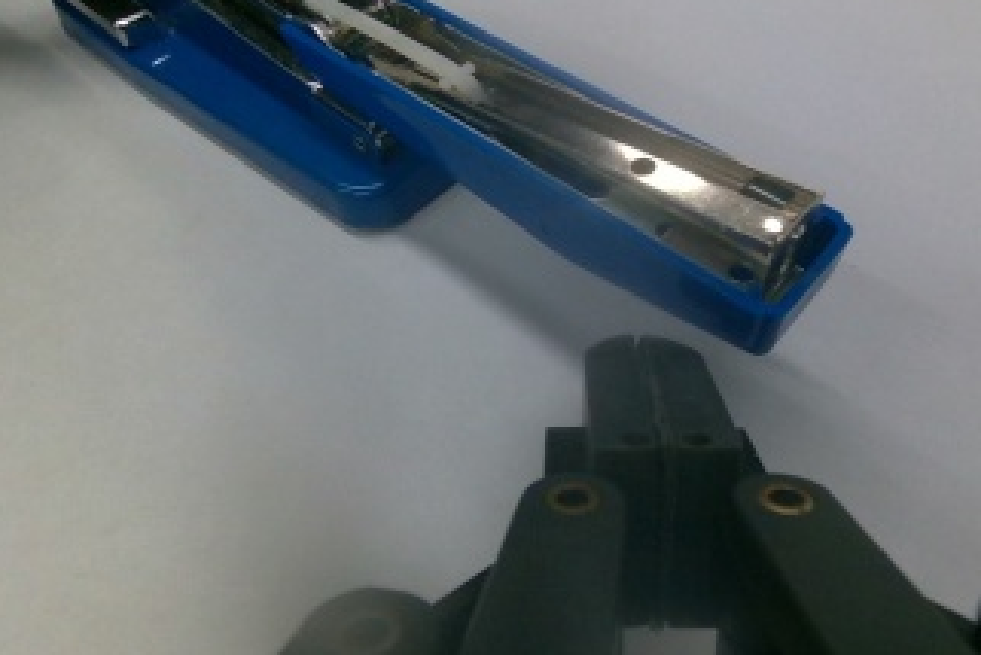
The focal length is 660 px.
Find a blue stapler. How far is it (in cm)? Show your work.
Location: (357, 89)
Edges: (398, 222), (489, 36)
Size in the image = √((489 − 398)² + (222 − 36)²) = 207 px
True size ≈ 4.3 cm
Distance from the camera = focal length × true size / size in the image = 660 × 4.3 / 207 = 13.7 cm
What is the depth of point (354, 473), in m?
0.116
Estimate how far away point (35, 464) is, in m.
0.116
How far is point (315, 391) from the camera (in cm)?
12.4
